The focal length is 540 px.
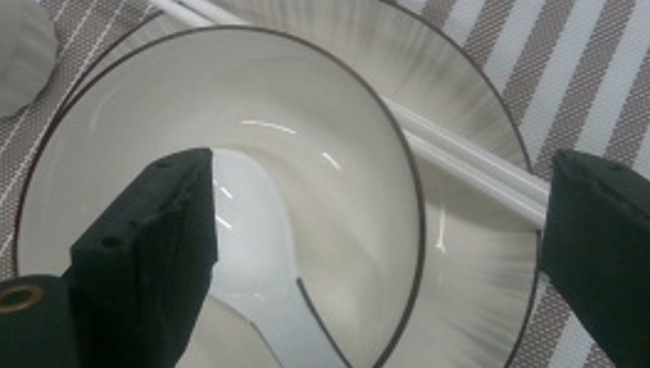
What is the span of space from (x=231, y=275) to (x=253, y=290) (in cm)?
1.3

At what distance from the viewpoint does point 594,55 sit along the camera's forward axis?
0.216 meters

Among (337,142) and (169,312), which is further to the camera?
(337,142)

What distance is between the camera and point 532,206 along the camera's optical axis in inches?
6.97

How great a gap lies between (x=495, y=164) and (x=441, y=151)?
0.023m

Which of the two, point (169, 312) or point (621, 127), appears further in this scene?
point (621, 127)

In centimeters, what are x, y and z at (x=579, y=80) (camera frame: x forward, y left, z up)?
(21.5, -10.4, 4.2)

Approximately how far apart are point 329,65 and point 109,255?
98mm

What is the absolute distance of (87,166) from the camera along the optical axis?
16.5cm

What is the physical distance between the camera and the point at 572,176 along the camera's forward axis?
8.9 centimetres

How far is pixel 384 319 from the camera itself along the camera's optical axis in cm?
15.0

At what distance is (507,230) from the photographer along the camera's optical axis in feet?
0.612

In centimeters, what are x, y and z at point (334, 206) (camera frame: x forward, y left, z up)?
(18.7, -0.3, -0.7)

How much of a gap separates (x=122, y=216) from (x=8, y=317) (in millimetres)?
18

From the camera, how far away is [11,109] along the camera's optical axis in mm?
228

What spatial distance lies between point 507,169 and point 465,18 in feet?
0.249

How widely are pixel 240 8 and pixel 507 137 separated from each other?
11.2 centimetres

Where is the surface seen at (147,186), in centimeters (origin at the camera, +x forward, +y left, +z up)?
(8.3, 2.7, 0.0)

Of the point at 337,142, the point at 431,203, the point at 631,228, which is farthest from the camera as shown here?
the point at 431,203

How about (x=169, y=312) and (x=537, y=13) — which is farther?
(x=537, y=13)

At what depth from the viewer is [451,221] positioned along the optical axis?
202mm

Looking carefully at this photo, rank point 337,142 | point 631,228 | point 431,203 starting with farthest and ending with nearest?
point 431,203 → point 337,142 → point 631,228

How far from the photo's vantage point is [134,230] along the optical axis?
70mm
